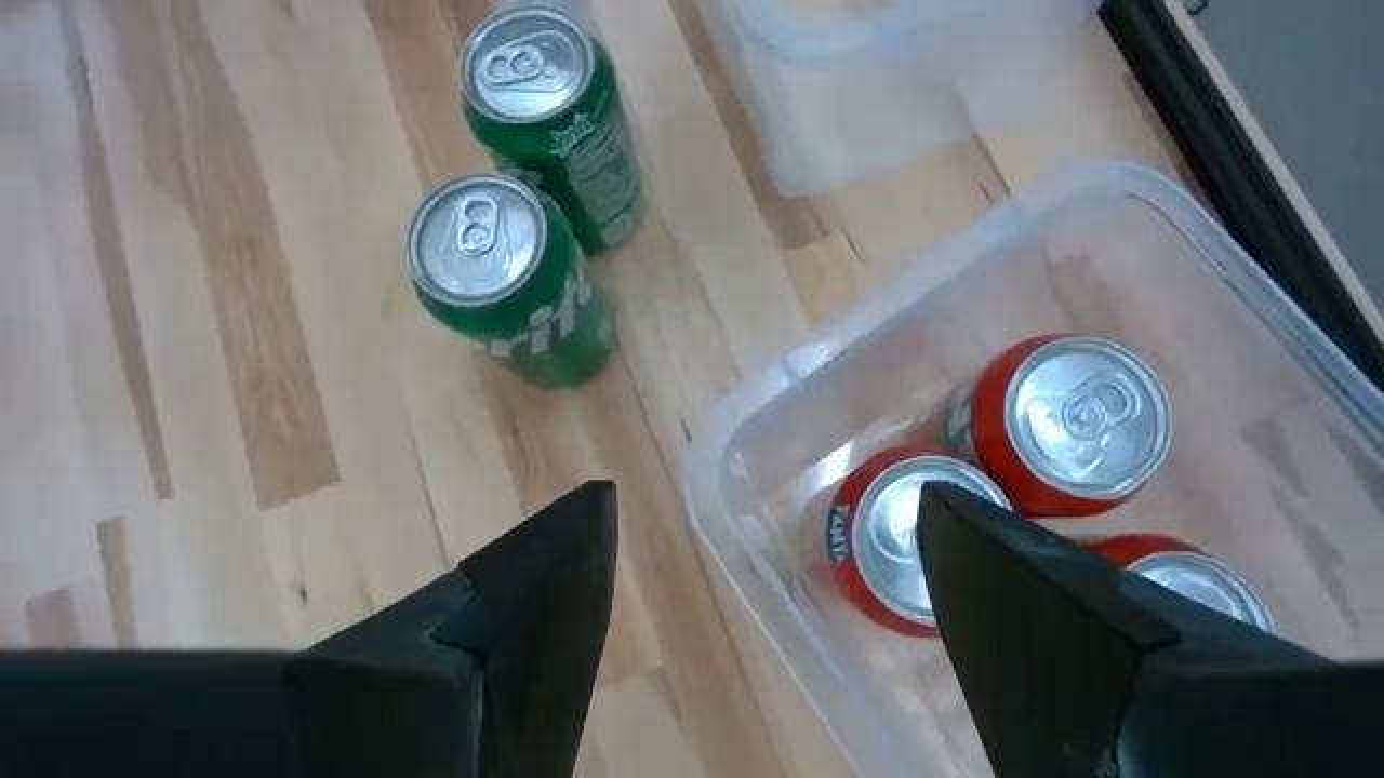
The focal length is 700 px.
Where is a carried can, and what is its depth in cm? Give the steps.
Pixel: (1060, 420)
Edge pixels: (1005, 490), (1121, 347)
Apparent span = √((1121 − 1005)² + (490 − 347)²) = 184 px
True span ≈ 6.2 cm
Distance = focal length × true span / apparent span = 700 × 6.2 / 184 = 23.6 cm
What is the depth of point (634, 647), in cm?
34.2
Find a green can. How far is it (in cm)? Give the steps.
Pixel: (507, 288)
Edge pixels: (474, 339), (561, 215)
Apparent span = √((561 − 474)² + (339 − 215)²) = 151 px
True span ≈ 5.9 cm
Distance = focal length × true span / apparent span = 700 × 5.9 / 151 = 27.4 cm
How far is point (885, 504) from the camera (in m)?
0.23
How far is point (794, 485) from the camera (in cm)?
35.4
